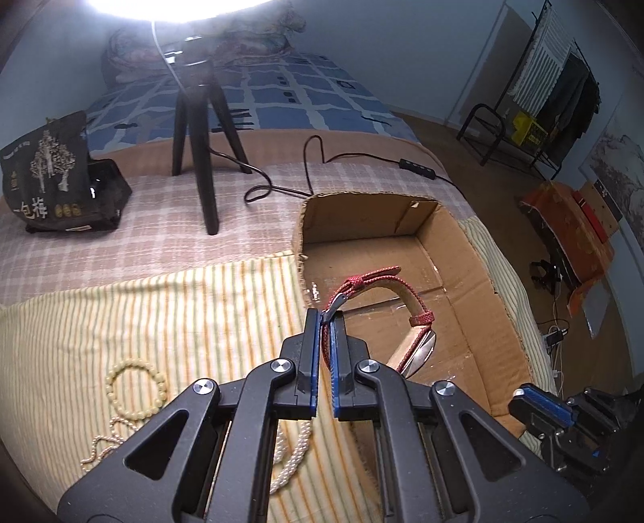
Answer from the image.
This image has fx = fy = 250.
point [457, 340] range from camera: 22.5 cm
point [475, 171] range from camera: 129.6 cm
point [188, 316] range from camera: 18.8 cm
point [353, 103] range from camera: 61.1 cm
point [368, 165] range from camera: 37.5 cm
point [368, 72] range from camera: 126.9 cm
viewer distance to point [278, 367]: 7.8 cm
